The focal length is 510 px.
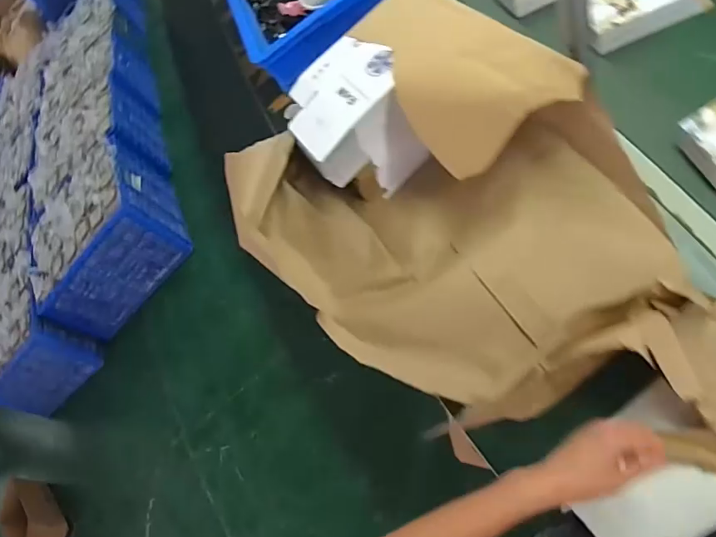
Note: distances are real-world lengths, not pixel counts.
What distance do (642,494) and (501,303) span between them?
0.300 meters

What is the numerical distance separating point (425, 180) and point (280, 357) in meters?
1.261

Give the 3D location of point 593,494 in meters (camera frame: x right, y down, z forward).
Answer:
(0.203, 0.219, 0.410)

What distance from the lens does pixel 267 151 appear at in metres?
0.801

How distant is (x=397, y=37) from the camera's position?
0.685m

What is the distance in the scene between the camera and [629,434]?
419 millimetres

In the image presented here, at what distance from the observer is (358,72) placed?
696 millimetres

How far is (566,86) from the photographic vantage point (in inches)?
21.35

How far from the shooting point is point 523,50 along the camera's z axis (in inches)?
22.36

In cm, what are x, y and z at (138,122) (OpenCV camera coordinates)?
(-121.3, -70.7, 246.9)

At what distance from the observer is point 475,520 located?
400 mm

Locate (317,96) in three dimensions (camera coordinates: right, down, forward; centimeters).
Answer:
(-6.7, -24.6, 72.4)

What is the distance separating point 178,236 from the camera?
2.264m

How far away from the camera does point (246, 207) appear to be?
2.570 ft
